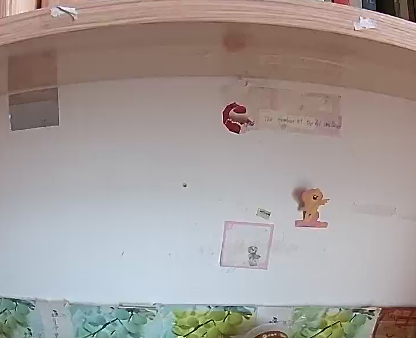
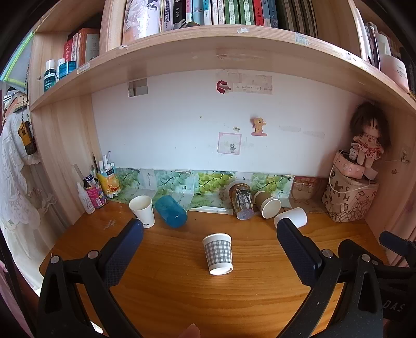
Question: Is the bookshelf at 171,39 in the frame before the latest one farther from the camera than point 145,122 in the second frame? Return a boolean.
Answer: false

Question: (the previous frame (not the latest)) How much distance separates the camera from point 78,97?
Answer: roughly 19 inches

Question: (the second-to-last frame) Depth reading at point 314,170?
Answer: roughly 20 inches

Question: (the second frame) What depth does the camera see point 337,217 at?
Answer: roughly 16 inches

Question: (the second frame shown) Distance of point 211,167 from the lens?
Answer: roughly 22 inches

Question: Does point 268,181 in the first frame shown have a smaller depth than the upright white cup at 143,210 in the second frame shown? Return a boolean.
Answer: false

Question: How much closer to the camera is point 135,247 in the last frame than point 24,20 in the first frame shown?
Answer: 3 inches

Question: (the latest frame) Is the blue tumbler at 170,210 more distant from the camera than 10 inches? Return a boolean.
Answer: true

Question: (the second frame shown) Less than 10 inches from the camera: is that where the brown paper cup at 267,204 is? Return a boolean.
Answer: false

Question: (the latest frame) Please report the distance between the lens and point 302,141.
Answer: roughly 18 inches

